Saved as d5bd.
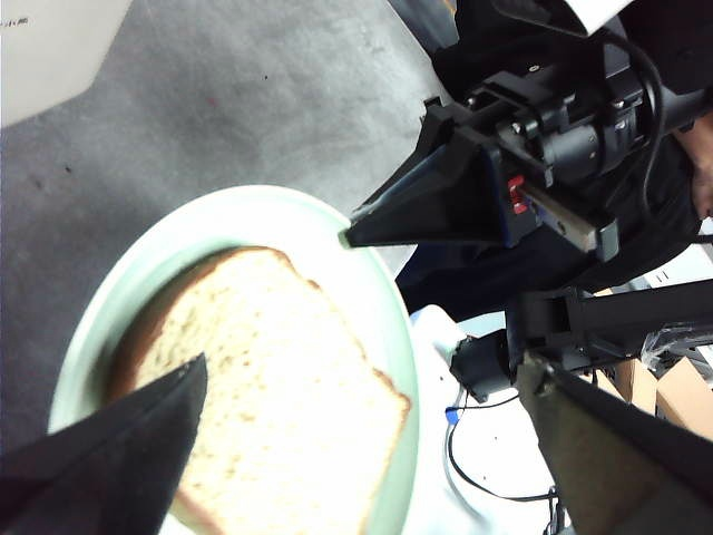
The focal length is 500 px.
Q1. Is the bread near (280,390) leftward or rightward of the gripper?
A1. left

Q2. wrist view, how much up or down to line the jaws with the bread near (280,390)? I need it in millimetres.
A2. 51 millimeters down

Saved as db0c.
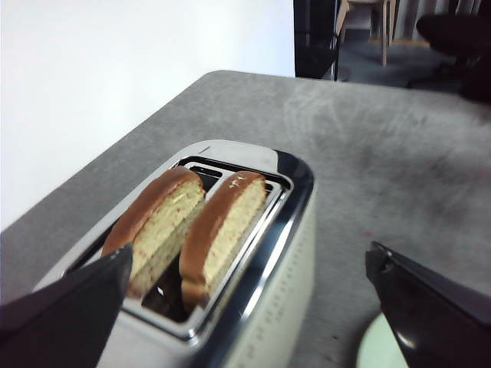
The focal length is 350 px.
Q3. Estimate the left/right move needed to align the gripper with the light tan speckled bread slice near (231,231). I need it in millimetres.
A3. 14 millimeters left

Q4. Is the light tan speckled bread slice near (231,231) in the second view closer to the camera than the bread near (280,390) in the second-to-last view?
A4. no

